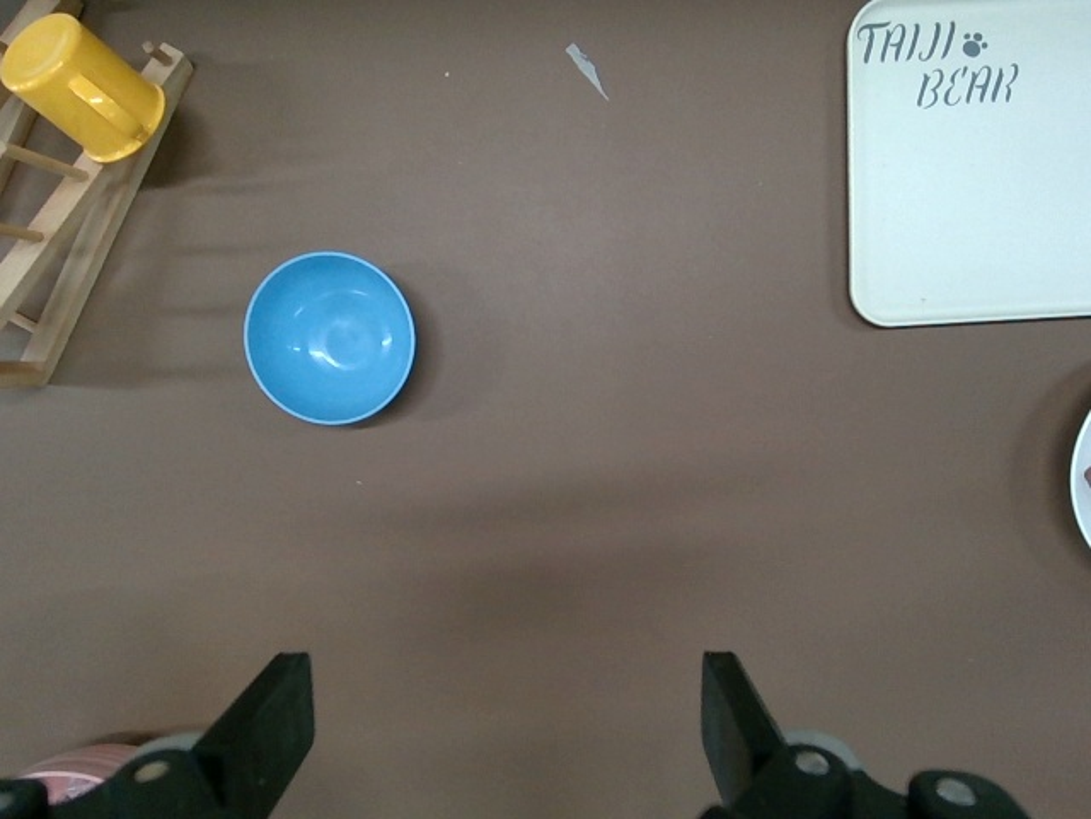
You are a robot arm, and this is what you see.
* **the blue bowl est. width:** 13 cm
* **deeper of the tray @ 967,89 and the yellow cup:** the tray
